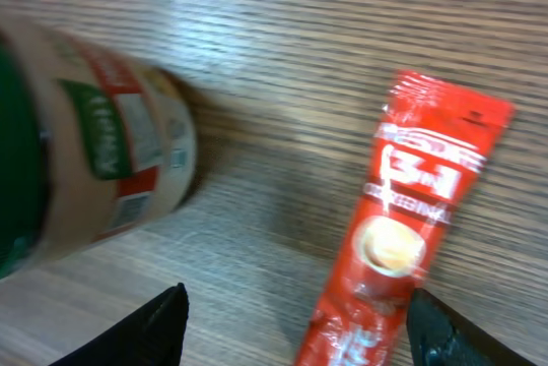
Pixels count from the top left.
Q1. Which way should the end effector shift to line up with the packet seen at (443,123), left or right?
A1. right

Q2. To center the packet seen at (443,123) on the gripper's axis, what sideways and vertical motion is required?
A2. 1.7 inches right and 1.8 inches up

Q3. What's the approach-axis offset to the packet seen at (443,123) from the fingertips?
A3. 0.9 inches

